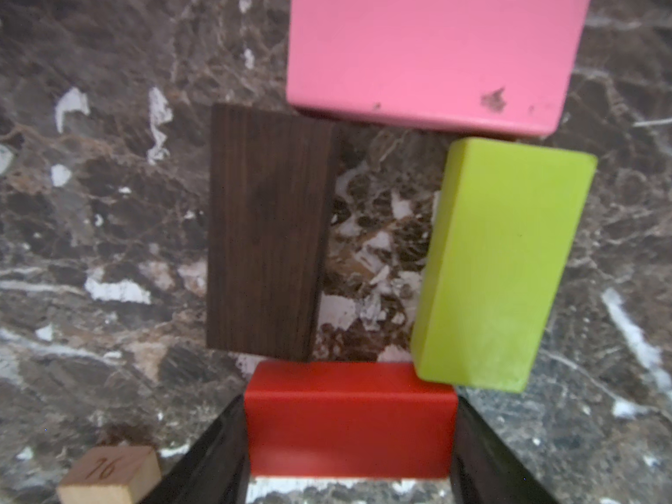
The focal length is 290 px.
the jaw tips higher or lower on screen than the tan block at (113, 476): higher
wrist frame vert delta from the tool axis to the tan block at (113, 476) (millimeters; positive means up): -21
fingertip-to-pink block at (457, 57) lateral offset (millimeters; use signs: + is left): -22
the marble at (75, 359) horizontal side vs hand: left
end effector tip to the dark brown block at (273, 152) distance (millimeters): 78
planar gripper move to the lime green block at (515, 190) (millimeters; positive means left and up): -38, 68
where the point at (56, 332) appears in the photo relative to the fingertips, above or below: above
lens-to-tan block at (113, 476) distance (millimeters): 98
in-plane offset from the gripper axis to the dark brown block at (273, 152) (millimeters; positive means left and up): 18, 75
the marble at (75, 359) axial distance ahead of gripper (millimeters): 11
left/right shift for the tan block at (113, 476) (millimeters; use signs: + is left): 79
